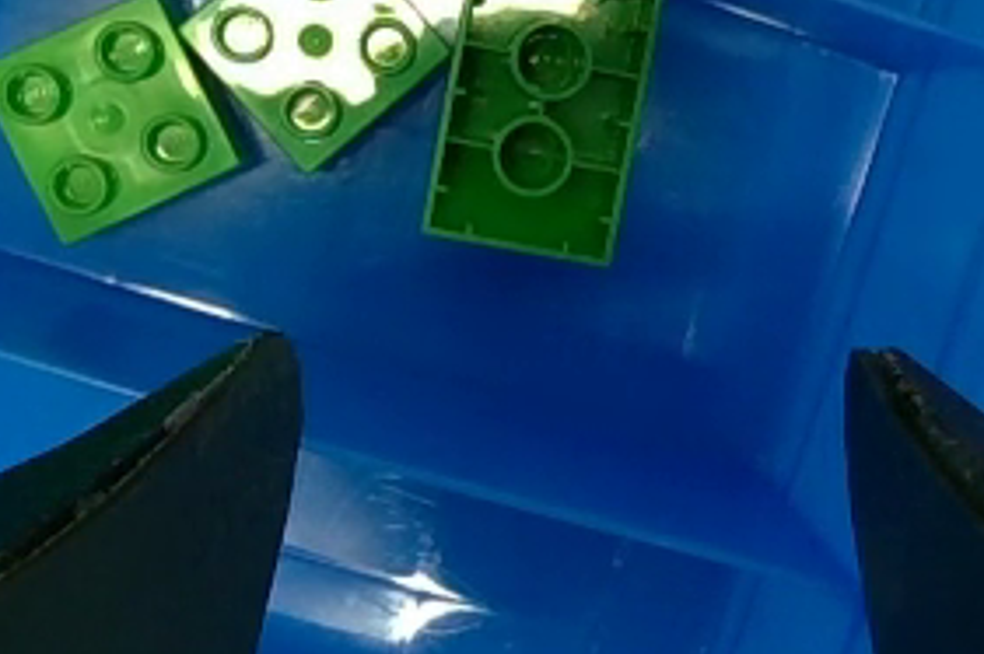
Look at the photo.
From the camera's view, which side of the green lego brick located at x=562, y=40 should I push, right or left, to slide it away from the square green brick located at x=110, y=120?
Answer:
left
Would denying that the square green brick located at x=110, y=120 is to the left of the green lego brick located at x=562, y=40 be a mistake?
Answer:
yes
